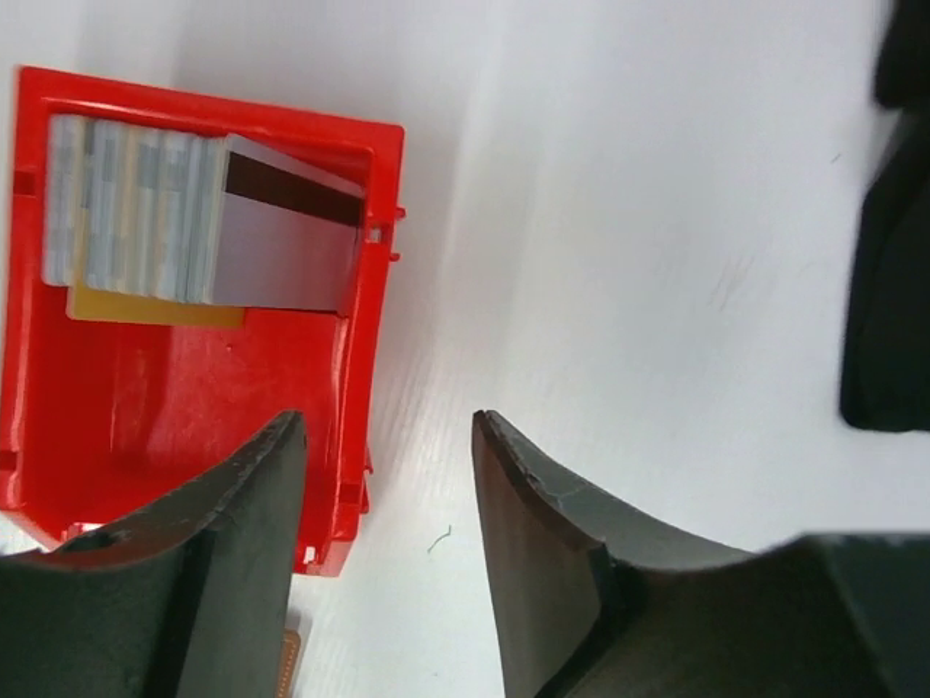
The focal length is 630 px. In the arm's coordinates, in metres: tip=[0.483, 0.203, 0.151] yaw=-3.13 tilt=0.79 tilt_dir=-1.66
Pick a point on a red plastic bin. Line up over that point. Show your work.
Red plastic bin: at (132, 400)
Where the gripper would land: (369, 380)
Error right in the image ≈ -0.101 m
Error up in the image ≈ -0.019 m
Image right, in the arm's axes = (cos(yaw), sin(yaw)) = (cos(-3.13), sin(-3.13)) = (-1.000, -0.012)
Image up, in the arm's axes = (-sin(yaw), cos(yaw)) = (0.012, -1.000)
Move = error right × image right + error up × image up = -0.101 × (-1.000, -0.012) + (-0.019) × (0.012, -1.000) = (0.101, 0.020) m
New position = tip + move = (0.483, 0.203) + (0.101, 0.020) = (0.584, 0.223) m
Length of the move = √(0.101² + 0.020²) = 0.103 m
Lined up to begin with (within 0.02 m)? 0.103 ≥ 0.02, so no
